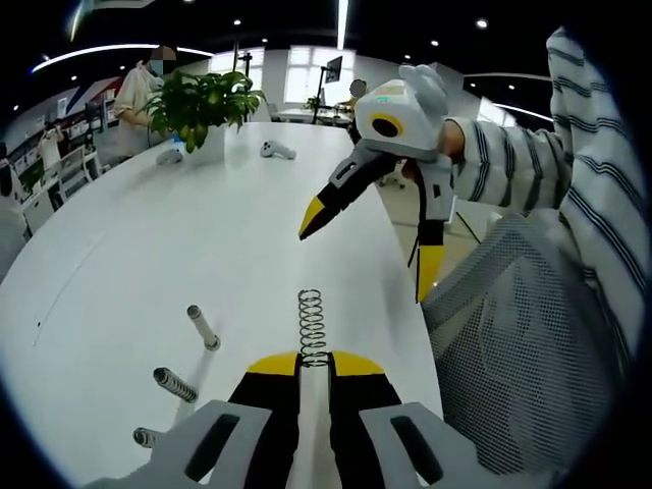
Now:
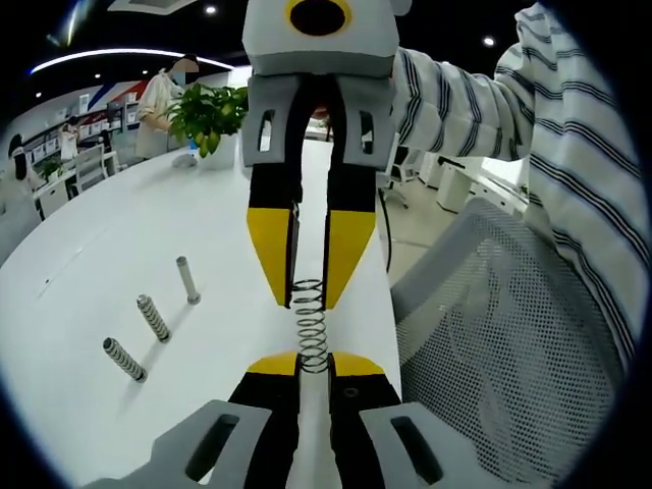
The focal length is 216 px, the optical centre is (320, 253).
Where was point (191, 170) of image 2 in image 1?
[177, 167]
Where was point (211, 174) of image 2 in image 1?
[201, 170]
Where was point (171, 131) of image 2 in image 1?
[152, 127]
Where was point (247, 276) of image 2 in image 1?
[269, 304]
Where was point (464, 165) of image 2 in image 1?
hidden
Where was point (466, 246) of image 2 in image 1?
[500, 260]
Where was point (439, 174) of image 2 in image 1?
hidden
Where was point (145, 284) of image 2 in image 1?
[150, 326]
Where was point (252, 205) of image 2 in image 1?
moved
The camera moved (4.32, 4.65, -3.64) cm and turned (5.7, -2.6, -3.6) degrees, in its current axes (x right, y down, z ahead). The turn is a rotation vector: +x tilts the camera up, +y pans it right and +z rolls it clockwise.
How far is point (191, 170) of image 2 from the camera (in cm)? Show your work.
Match in image 1: (177, 167)
Lens distortion: too large to triangulate
Depth by eye ≈ 64.7 cm
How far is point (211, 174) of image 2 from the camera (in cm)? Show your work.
Match in image 1: (201, 170)
Lens distortion: too large to triangulate
Depth by eye ≈ 60.8 cm
